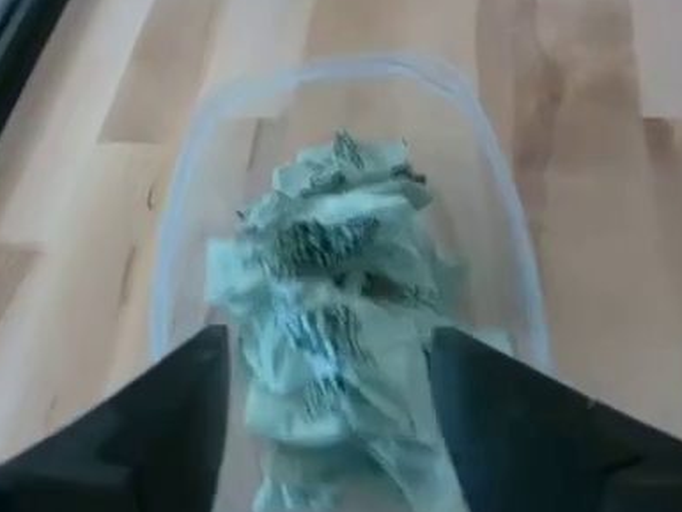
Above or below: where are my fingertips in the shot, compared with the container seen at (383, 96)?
The fingertips appear below the container seen at (383, 96) in the shot.
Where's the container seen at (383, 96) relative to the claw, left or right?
right
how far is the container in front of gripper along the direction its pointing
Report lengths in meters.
0.144 m.
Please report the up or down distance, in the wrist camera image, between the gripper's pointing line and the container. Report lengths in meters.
You need 0.035 m up.
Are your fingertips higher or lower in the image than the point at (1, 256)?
In the image, the fingertips appear lower than the point at (1, 256).
